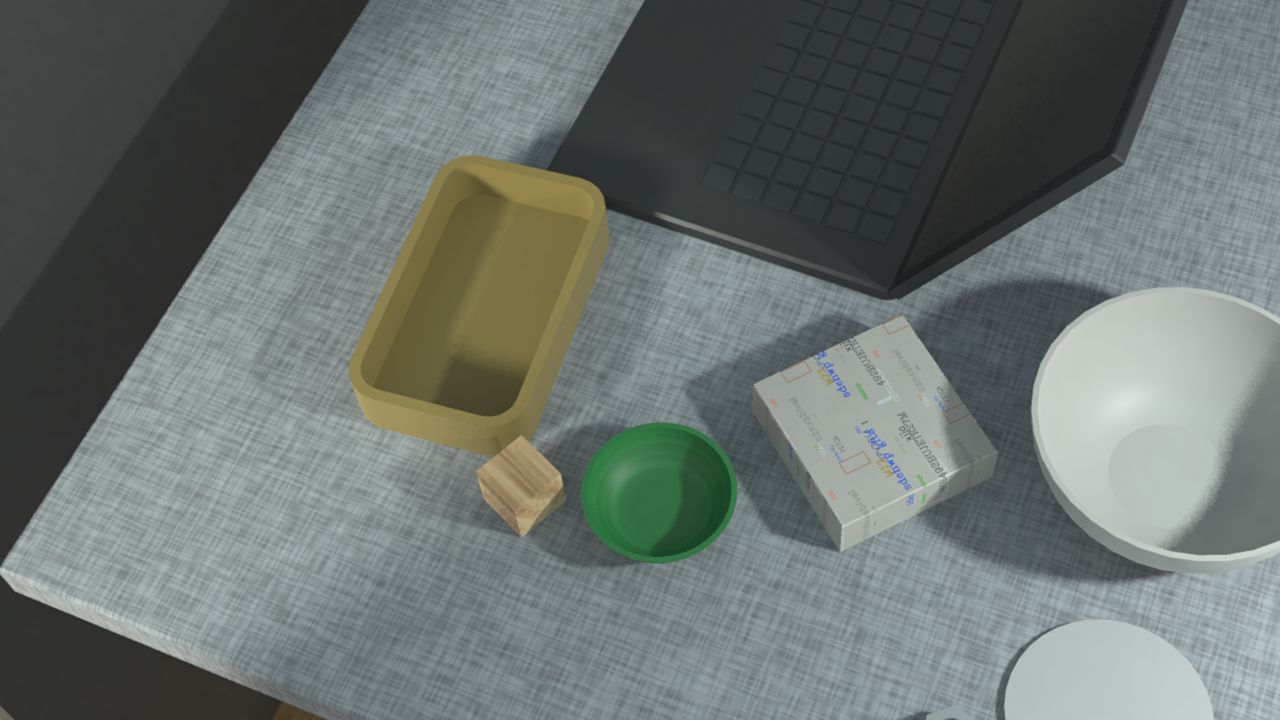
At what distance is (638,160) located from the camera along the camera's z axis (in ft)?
3.495

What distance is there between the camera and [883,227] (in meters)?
1.029

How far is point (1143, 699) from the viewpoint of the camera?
2.914 ft

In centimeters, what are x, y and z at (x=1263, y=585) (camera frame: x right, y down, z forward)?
(31.1, 11.2, 91.9)

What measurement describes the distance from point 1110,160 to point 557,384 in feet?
1.064

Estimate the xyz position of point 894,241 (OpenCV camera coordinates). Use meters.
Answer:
(0.142, -0.066, 1.025)

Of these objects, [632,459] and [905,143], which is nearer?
[632,459]

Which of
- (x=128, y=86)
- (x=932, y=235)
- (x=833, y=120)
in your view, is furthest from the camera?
(x=128, y=86)

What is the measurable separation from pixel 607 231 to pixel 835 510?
0.732ft

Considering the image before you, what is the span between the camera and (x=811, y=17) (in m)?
1.111

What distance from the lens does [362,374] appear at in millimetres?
985

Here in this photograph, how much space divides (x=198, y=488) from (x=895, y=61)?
47.0cm

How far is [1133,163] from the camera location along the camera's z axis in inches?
41.60

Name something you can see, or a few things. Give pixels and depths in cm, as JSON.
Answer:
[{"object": "tray", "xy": [481, 305], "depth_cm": 103.1}]

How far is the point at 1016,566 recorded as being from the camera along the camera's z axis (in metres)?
0.932

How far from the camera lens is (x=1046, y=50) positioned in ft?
3.299

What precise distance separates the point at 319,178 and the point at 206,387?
150 millimetres

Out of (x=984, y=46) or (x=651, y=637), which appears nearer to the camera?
(x=651, y=637)
